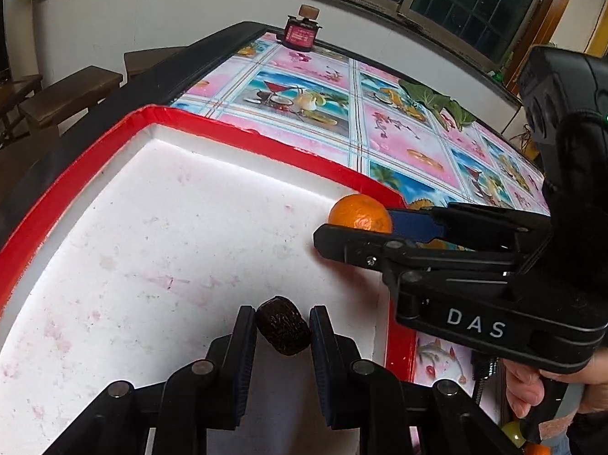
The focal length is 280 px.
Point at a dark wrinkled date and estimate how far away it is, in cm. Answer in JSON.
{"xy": [282, 325], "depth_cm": 11.1}
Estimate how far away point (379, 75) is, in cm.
44.4
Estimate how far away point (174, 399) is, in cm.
6.0
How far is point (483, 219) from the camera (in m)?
0.123
